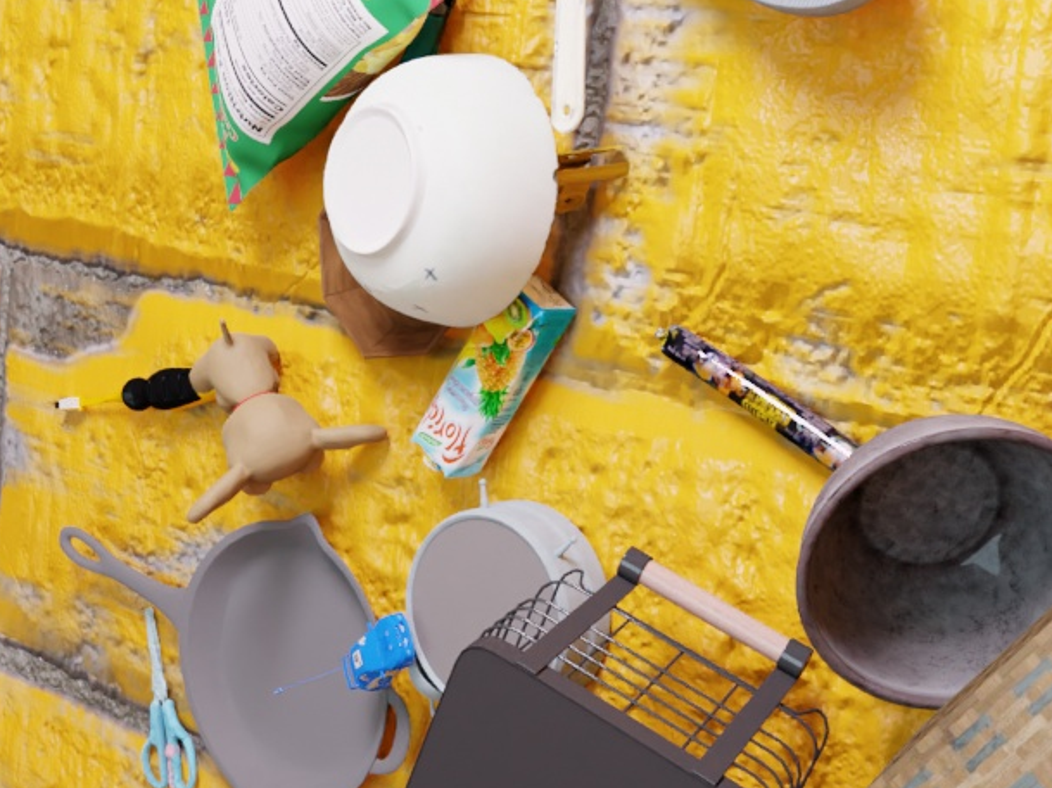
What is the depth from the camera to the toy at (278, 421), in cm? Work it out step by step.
Edges: (186, 518), (386, 430)
Real size across the view: about 13.9 cm
Size in pixels = sqrt((386 - 186)^2 + (518 - 430)^2) = 219 px
Focal length: about 1590 px
Distance = focal length * real size / size in pixels = 1590 * 13.9 / 219 = 100.9 cm
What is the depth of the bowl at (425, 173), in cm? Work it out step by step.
Edges: (442, 54), (442, 327)
Real size across the view: about 15.0 cm
Size in pixels = 327 - 54 = 273 px
Distance = focal length * real size / size in pixels = 1590 * 15.0 / 273 = 87.4 cm
